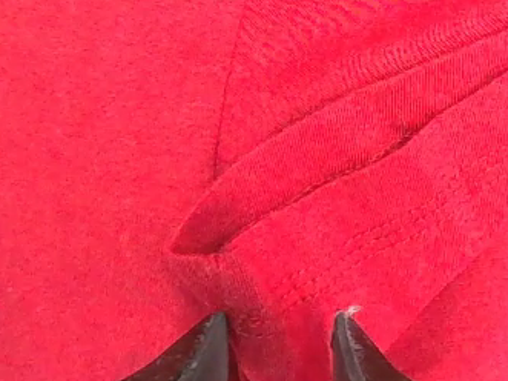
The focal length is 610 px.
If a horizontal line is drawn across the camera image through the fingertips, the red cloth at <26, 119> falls above it.
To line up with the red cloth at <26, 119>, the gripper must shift left.
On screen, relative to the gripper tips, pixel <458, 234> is higher.
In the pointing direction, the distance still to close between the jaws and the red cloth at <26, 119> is 37 mm.
